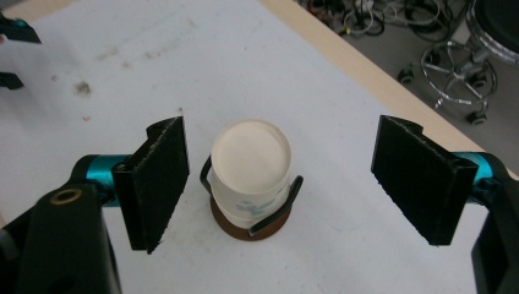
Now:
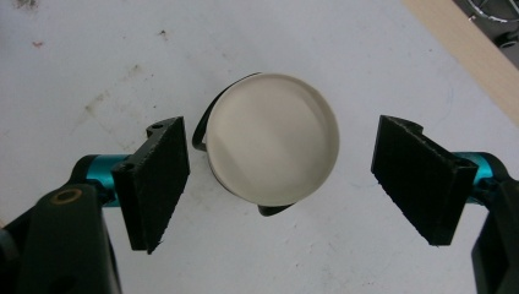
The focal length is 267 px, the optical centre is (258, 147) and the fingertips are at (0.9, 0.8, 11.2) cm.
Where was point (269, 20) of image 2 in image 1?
[261, 99]
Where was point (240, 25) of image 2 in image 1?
[239, 103]
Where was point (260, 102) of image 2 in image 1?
[244, 137]
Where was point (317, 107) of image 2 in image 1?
[282, 142]
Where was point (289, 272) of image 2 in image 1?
out of view
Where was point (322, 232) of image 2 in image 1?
[311, 272]
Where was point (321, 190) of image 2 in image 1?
[305, 232]
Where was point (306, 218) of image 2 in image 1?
[295, 259]
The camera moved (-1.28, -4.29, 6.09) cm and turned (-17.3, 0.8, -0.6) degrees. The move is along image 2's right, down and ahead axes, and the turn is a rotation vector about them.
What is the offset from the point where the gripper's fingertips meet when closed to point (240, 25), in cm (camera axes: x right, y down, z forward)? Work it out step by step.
Same point in image 1: (239, 103)
Lens distortion: small, but the point shifts too little to triangulate reliably
Estimated depth ≈ 30.7 cm
Right of the camera ≈ -2.1 cm
Down from the camera ≈ -14.2 cm
Offset = (right, down, depth) − fingertips = (-2.1, -14.2, 30.7) − (0.9, 0.8, 11.2) = (-3.0, -15.0, 19.5) cm
Between the fingers? no
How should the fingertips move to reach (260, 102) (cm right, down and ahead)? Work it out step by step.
Same point in image 1: (244, 137)
Lens distortion: small
With the camera's turn undone = (244, 137) rotated by (17.3, -0.8, 0.6) degrees = (240, 53)
Disparity in y = 53 − 102 = -49 px
Pixels from centre = 53 − 147 = -94 px
Depth = (focal length × move down − pixels from centre × move ahead) / disparity = (267 × (-4.29) − (-94) × 6.09) / (-49) = (-1145.43 − (-572.46)) / (-49) = -572.97 / (-49) = 11.7 cm
Right of the camera = (x − centre x) × depth / focal length = (260 − 258) × 11.7 / 267 = 0.1 cm
Down from the camera = (y − centre y) × depth / focal length = (102 − 147) × 11.7 / 267 = -2.0 cm
Offset = (right, down, depth) − fingertips = (0.1, -2.0, 11.7) − (0.9, 0.8, 11.2) = (-0.8, -2.8, 0.5) cm
Between the fingers? no
